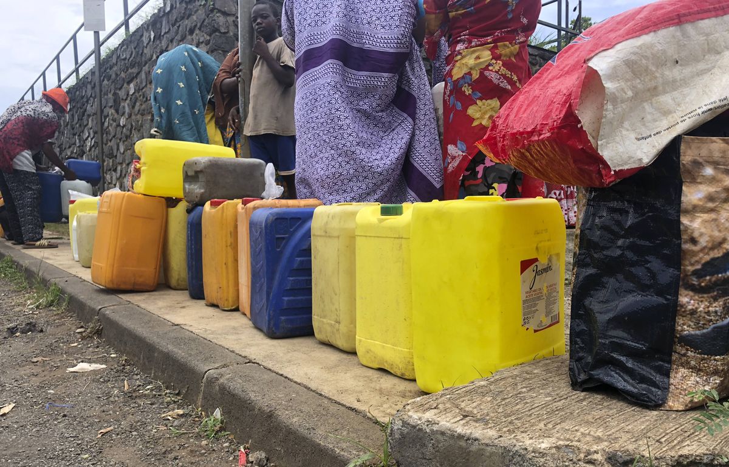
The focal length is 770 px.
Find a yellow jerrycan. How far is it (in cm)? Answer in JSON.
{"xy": [485, 287], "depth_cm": 154.7}
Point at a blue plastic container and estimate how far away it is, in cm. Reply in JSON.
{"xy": [280, 270], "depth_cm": 205.5}
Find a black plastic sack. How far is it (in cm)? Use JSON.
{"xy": [628, 282], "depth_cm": 140.1}
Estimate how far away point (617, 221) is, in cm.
141.1
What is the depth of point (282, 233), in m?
2.062
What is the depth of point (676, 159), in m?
1.360
